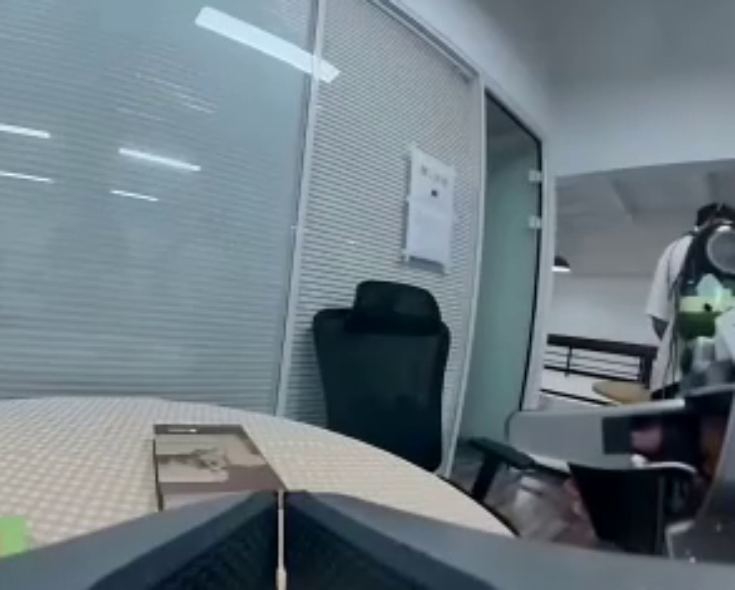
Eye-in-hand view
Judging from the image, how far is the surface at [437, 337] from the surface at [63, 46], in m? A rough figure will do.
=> About 1.43 metres
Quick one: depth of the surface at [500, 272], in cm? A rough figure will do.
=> About 264 centimetres
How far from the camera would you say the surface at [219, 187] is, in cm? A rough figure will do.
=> About 98 centimetres
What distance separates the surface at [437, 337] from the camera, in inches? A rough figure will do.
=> About 53 inches
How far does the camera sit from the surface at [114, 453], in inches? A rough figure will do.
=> About 18 inches
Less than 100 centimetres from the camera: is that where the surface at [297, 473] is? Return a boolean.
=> True
